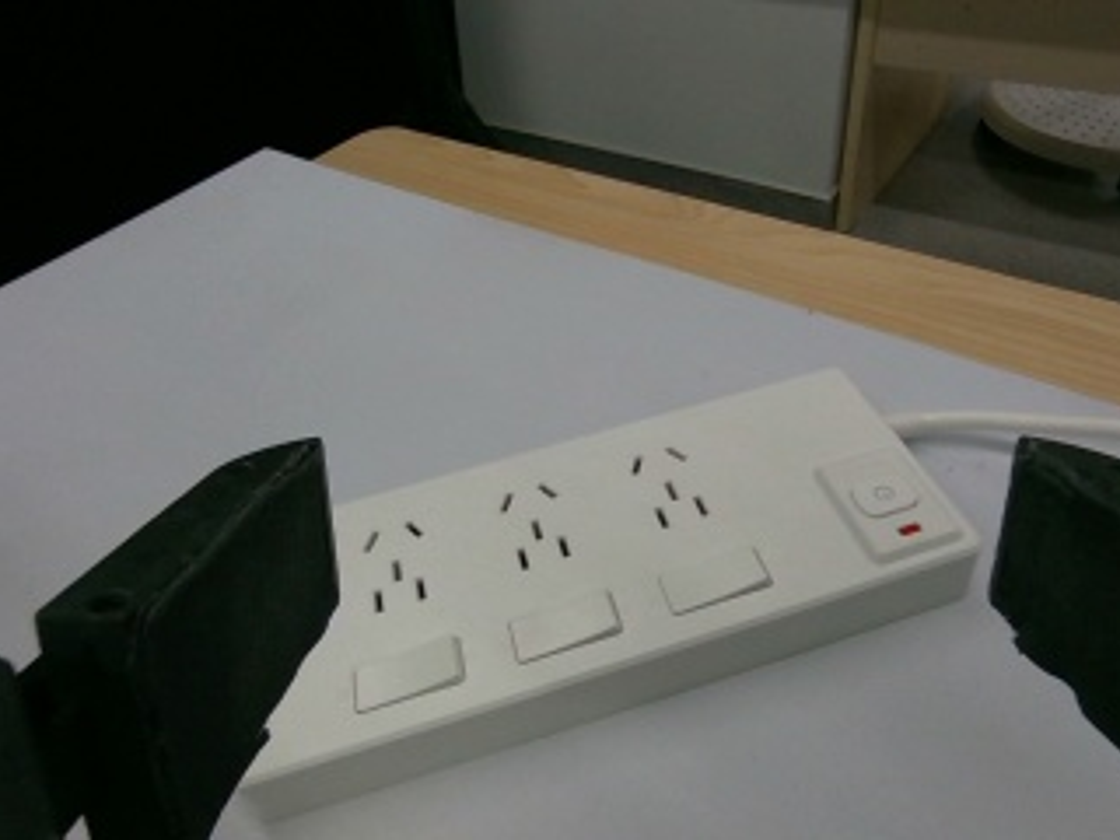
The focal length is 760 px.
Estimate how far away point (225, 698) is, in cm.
7.0
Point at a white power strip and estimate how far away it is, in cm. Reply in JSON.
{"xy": [617, 568], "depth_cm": 22.1}
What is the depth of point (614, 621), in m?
0.207
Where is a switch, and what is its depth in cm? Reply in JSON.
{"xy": [425, 670], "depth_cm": 20.4}
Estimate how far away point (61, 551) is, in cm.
28.2
